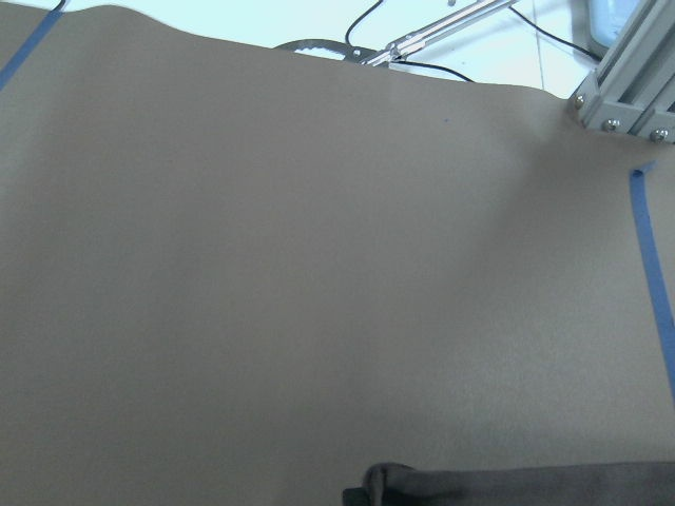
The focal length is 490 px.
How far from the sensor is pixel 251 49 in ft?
1.112

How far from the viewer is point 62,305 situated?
0.752 feet

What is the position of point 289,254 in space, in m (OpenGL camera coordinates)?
(-0.025, 0.001, -0.256)

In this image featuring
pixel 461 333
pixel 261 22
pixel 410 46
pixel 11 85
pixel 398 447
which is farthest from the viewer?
pixel 261 22

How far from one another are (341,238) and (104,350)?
0.414 ft

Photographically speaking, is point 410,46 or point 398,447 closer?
point 398,447

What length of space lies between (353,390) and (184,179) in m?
0.149

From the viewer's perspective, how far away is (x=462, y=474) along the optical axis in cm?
20.6

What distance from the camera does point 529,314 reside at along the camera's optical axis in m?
0.251

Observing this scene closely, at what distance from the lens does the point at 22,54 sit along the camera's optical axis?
0.314 m

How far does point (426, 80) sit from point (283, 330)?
8.18 inches

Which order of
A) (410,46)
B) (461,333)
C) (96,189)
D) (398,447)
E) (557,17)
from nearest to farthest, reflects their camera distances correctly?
(398,447) < (461,333) < (96,189) < (410,46) < (557,17)

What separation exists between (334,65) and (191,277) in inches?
7.26

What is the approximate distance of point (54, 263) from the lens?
24.0cm

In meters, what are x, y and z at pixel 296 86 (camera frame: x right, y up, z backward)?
(-0.027, 0.111, -0.323)

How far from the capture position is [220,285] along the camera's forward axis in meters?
0.243

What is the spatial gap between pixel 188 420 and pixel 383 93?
23.5cm

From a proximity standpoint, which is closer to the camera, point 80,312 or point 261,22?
point 80,312

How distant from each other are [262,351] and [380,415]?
0.061m

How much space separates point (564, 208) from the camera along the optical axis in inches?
11.42

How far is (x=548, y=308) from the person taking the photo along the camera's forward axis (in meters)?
0.254

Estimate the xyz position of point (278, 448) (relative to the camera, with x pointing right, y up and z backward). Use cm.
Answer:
(-2.5, -8.1, -20.5)
